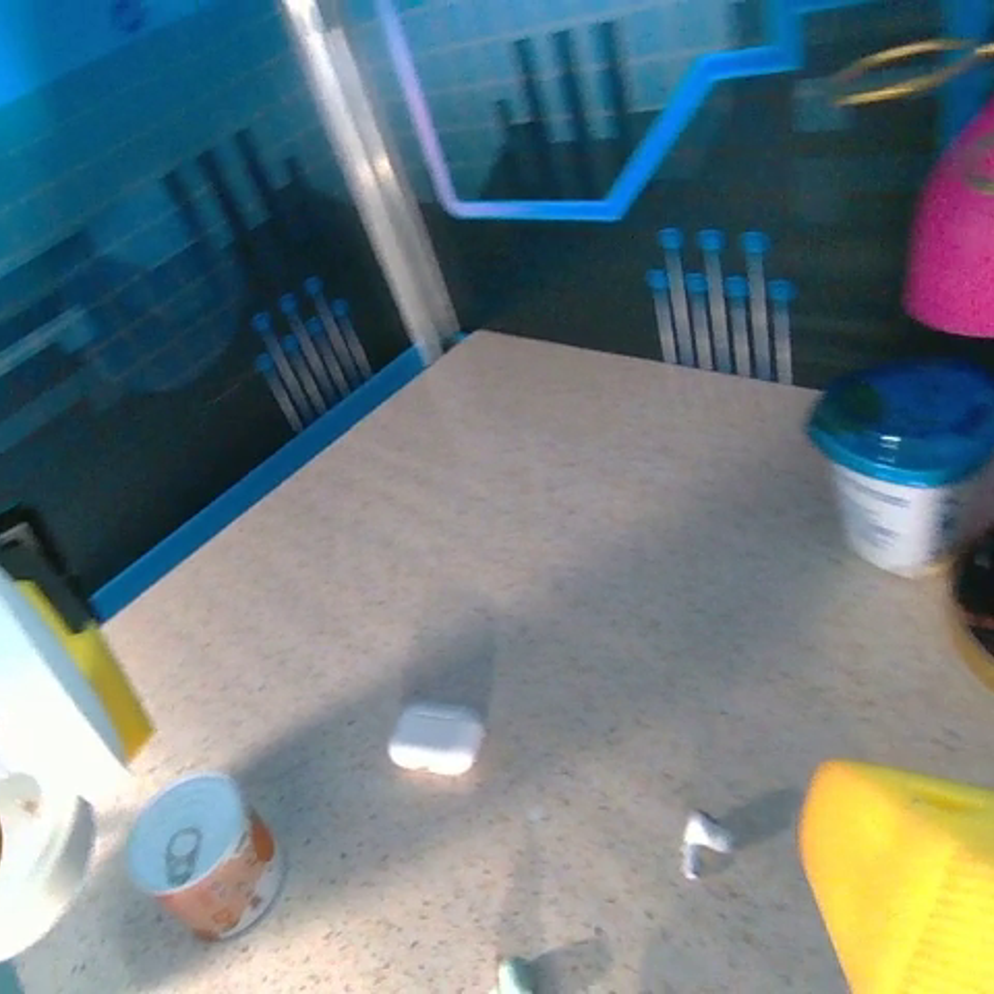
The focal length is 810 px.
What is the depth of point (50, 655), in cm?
14.3
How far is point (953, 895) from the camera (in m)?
0.07
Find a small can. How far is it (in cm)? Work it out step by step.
Position in the image: (203, 854)
Edge pixels: (158, 796), (250, 924)
Span in the image = √((250 − 158)² + (924 − 796)²) = 158 px
Actual span ≈ 9.1 cm
Distance from the camera = focal length × actual span ÷ span in the image = 810 × 9.1 ÷ 158 = 46.7 cm
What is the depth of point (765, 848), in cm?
40.1
